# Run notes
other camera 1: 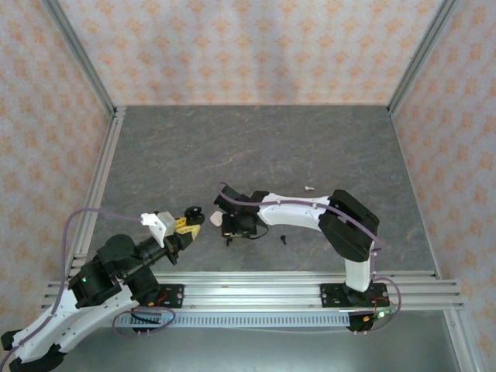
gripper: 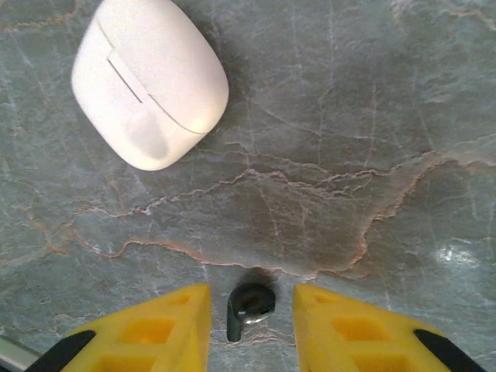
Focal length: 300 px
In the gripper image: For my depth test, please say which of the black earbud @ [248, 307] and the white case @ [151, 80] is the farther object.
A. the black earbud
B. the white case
A
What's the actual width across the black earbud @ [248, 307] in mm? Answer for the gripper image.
14 mm
